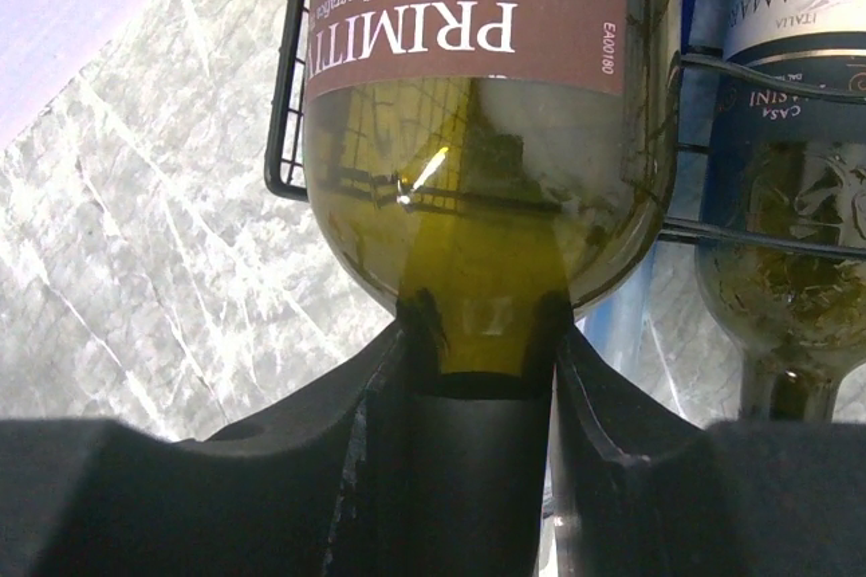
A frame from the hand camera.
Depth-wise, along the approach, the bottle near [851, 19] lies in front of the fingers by eight centimetres.
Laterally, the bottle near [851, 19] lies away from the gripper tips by ten centimetres right.
